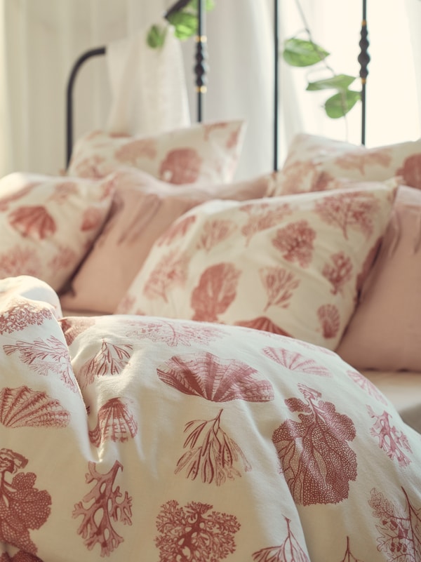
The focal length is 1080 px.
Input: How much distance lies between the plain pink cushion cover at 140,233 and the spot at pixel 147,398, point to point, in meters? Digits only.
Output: 1.42
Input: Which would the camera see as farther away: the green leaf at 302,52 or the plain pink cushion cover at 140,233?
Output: green leaf
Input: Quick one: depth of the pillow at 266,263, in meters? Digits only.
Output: 2.33
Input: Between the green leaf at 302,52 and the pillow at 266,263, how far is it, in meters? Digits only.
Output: 1.42
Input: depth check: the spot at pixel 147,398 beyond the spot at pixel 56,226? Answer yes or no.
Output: no
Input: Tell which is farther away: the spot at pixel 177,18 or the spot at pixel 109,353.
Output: spot at pixel 177,18
